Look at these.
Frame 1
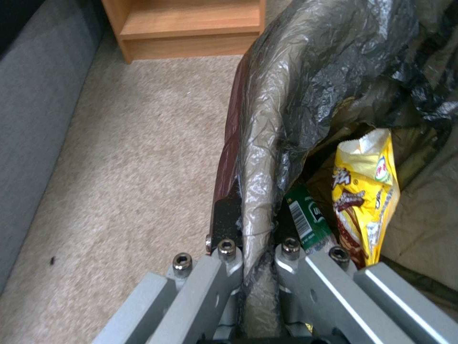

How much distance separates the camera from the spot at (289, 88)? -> 119 millimetres, roughly.
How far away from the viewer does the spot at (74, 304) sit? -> Looks like 398 millimetres.
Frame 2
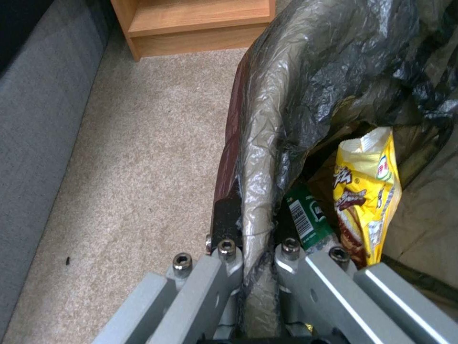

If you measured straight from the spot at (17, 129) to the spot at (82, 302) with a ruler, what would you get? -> Straight line: 264 millimetres.
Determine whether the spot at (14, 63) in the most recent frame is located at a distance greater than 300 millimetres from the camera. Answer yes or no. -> Yes.
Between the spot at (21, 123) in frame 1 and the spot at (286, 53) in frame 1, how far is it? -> Somewhere around 546 millimetres.
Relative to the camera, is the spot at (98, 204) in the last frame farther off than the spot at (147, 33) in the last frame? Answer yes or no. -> No.
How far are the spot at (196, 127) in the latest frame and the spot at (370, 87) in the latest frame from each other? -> The distance is about 416 millimetres.
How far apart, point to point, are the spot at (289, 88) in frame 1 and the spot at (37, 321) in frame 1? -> It comes to 497 millimetres.
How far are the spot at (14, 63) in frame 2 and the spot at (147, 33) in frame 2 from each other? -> Somewhere around 298 millimetres.
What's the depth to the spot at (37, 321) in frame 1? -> It's roughly 390 millimetres from the lens.
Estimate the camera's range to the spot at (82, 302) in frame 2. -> It's about 401 millimetres away.
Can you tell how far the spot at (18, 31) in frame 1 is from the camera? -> 452 millimetres from the camera.
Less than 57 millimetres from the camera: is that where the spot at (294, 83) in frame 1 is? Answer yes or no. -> No.
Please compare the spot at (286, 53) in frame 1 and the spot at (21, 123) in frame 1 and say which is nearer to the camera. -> That would be the spot at (286, 53) in frame 1.
